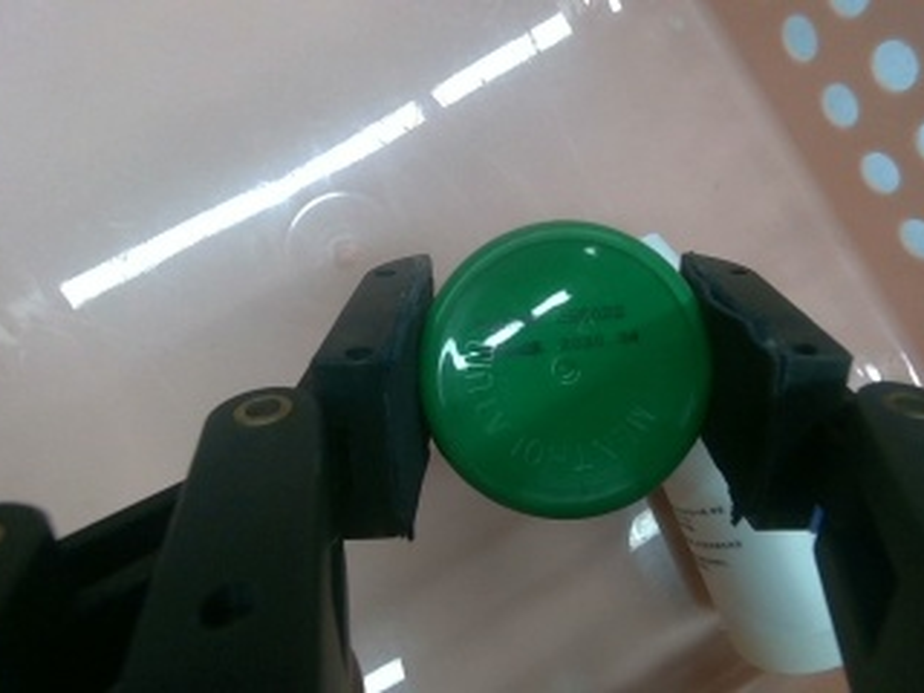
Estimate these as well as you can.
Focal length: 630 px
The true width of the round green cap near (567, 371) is 4.2 centimetres.
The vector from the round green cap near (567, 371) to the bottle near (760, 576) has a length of 5.3 centimetres.
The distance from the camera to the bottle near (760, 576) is 10.6 centimetres.
